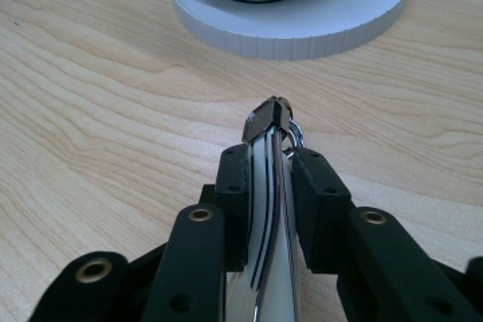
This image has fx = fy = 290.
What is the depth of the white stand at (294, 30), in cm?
18.1
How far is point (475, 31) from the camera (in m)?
0.176
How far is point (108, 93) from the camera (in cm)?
17.0
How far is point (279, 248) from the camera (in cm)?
8.7
